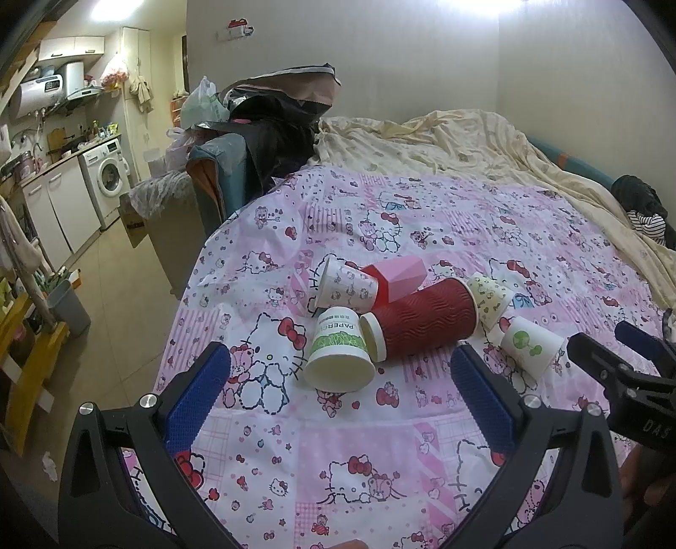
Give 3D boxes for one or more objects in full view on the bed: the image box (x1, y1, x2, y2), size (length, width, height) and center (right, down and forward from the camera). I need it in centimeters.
- white green paper cup: [303, 307, 375, 393]; [8.6, 6.7, 6.1]; [-0.6, 8.3, 27.4] cm

